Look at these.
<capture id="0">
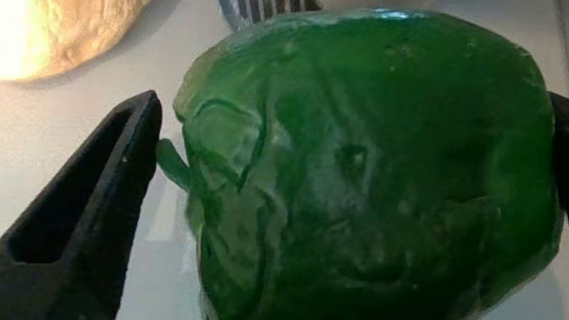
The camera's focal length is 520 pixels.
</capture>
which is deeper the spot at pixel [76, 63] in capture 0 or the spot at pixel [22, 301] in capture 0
My answer is the spot at pixel [76, 63] in capture 0.
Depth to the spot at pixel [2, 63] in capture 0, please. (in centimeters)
Maybe 19.5 cm.
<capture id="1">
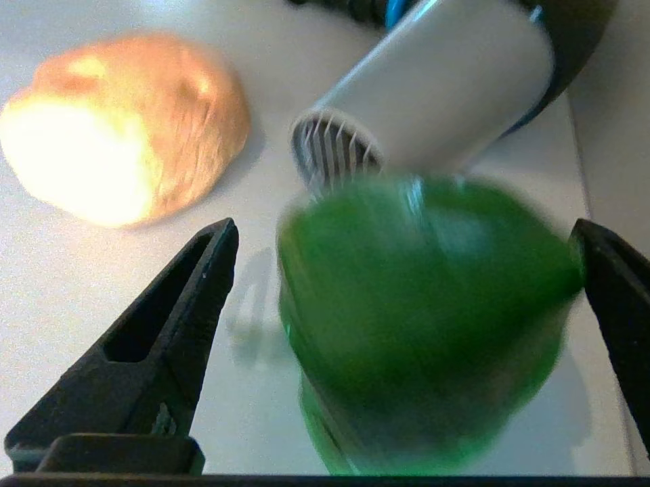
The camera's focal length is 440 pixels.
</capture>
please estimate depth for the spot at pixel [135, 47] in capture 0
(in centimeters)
About 22.5 cm.
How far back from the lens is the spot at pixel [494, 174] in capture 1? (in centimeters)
The spot at pixel [494, 174] in capture 1 sits about 25.4 cm away.
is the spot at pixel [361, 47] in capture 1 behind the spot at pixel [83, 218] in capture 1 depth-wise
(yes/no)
yes
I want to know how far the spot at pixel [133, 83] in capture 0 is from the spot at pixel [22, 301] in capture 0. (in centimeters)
About 15.6 cm, straight-line.
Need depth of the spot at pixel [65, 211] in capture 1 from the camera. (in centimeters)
Depth: 21.2 cm.
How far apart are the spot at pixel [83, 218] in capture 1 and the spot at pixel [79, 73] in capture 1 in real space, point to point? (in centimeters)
That's roughly 6.4 cm.
